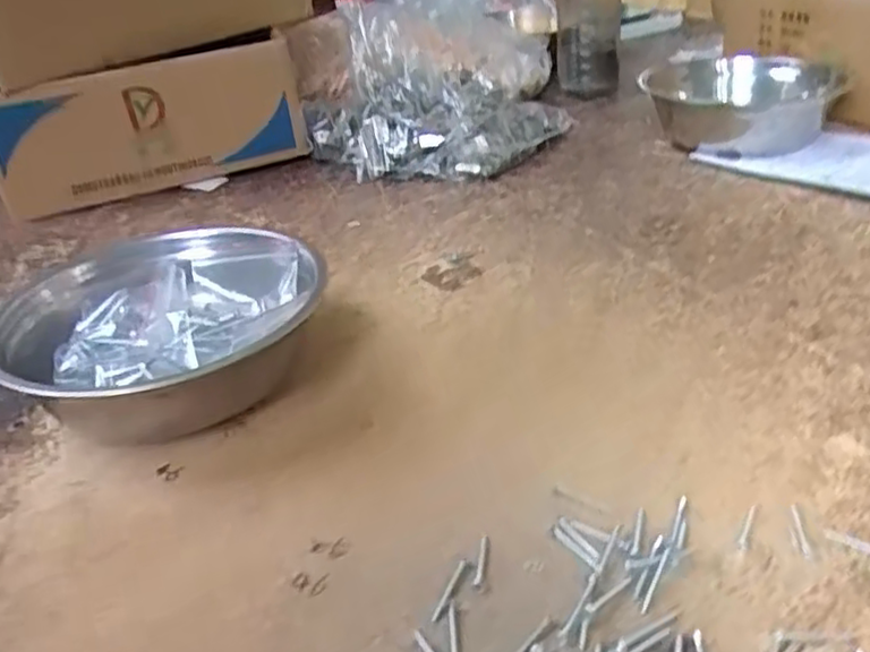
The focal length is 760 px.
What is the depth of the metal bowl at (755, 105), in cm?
83.6
